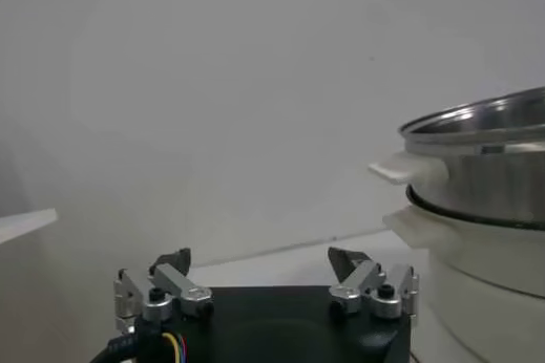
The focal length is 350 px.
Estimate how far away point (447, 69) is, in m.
0.61
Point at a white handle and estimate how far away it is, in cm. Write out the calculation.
Location: (405, 168)
Endpoints: (369, 168), (446, 168)
Span in the image = 446 - 369 = 77 px
Real span ≈ 7.4 cm
Depth = focal length * real span / span in the image = 350 * 7.4 / 77 = 33.6 cm
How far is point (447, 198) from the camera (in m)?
0.29
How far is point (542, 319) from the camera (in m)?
0.26
